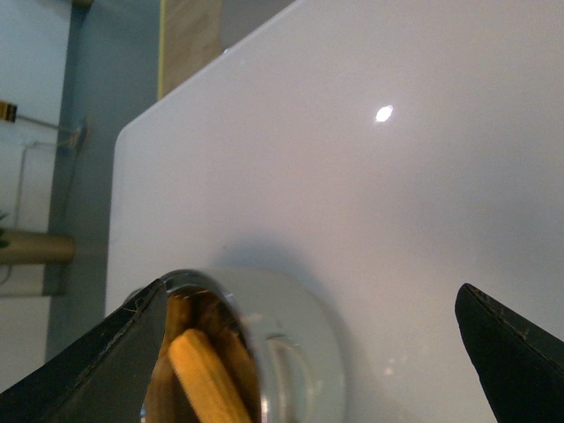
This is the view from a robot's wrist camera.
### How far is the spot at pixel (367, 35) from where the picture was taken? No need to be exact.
44 cm

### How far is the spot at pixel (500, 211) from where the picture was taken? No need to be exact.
31 cm

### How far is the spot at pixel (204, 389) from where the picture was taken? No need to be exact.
34 cm

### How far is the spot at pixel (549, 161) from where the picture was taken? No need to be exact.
30 cm

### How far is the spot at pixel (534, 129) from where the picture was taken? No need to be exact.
31 cm

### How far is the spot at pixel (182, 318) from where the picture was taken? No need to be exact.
40 cm

